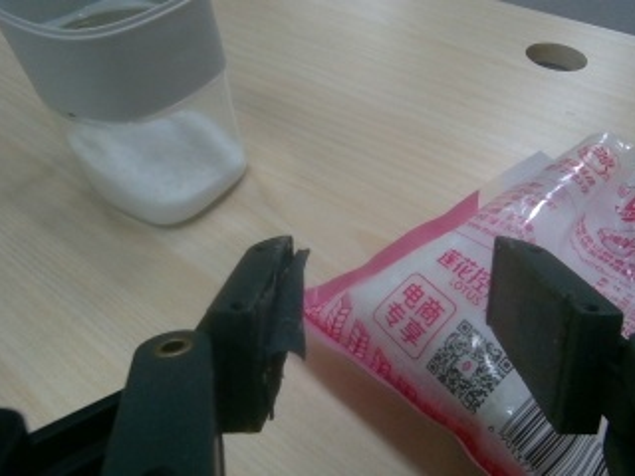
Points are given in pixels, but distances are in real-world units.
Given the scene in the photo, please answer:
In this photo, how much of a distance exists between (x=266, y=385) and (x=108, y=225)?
201 mm

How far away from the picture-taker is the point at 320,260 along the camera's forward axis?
21.8 centimetres

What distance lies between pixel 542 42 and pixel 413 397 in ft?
1.166

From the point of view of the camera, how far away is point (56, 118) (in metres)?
0.206

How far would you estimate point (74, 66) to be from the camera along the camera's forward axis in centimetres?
16.7

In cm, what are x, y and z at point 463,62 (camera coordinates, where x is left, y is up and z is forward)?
(-12.0, 14.4, 34.4)

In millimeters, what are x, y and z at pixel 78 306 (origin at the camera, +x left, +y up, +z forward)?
(112, -32, 211)

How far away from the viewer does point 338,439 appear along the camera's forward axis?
0.160 m

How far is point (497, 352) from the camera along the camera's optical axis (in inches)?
4.98

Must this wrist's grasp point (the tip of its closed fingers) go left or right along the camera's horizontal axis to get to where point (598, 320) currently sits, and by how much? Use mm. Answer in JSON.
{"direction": "right", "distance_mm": 26}

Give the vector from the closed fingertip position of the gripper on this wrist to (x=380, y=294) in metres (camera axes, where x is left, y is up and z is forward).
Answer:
(-0.005, -0.012, 0.048)

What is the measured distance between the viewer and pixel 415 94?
0.317 metres

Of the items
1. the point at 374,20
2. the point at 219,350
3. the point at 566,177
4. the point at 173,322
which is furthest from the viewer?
the point at 374,20

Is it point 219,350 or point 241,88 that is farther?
point 241,88

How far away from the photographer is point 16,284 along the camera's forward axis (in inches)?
8.75

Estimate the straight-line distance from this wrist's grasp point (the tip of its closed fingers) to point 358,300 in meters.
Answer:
0.055

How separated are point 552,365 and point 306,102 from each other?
27.7 cm

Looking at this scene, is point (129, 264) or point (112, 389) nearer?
point (112, 389)

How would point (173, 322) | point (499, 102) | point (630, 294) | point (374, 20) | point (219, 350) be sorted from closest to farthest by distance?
point (219, 350) < point (630, 294) < point (173, 322) < point (499, 102) < point (374, 20)

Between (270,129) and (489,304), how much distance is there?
22.5 cm

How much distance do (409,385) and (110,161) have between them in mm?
171

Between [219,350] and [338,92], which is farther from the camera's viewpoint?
[338,92]

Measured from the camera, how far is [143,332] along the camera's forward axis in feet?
0.653

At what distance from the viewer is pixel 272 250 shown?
9.5cm

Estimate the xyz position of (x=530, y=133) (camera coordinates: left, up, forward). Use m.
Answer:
(-0.144, 0.070, 0.280)

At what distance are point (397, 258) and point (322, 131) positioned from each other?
0.148 metres

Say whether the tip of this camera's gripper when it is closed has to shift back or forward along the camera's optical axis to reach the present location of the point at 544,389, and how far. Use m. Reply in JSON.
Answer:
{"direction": "back", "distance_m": 0.037}
